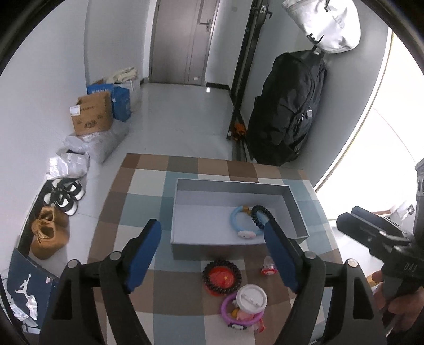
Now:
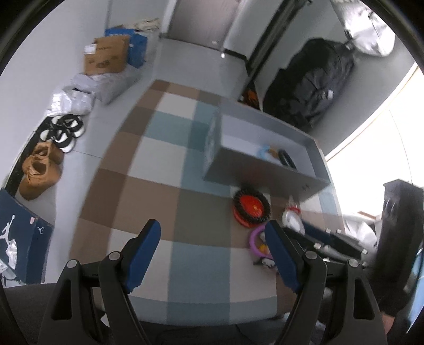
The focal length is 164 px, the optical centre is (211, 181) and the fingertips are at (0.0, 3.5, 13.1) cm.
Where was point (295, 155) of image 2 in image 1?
[273, 205]
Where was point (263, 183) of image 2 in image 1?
[233, 252]
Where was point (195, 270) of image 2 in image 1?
[175, 335]
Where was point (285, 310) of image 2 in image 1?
out of view
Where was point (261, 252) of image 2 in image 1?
[232, 318]
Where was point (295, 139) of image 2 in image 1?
[268, 192]
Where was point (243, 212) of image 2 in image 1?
[212, 286]
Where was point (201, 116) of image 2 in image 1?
[169, 190]
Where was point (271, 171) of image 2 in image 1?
[235, 248]
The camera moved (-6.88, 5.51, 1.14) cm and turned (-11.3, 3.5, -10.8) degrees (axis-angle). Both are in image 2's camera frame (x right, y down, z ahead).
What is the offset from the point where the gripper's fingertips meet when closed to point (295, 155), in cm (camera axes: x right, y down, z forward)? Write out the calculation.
In image 1: (273, 205)
Lens distortion: too large to triangulate
Depth ≈ 28.0 cm
Right of the camera ≈ 16.1 cm
Down from the camera ≈ -4.9 cm
Offset = (right, down, depth) - fingertips = (16.1, -4.9, 28.0) - (0.0, 3.5, 13.1) = (16.1, -8.4, 14.9) cm
Is that point where the fingertips would close? no
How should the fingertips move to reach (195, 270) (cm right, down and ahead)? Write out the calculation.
In image 1: (175, 335)
Lens distortion: too large to triangulate
Depth ≈ 14.5 cm
Right of the camera ≈ -1.5 cm
Down from the camera ≈ 8.8 cm
Offset = (right, down, depth) - fingertips = (-1.5, 8.8, 14.5) - (0.0, 3.5, 13.1) = (-1.5, 5.3, 1.4) cm
Is that point where the fingertips would close? no
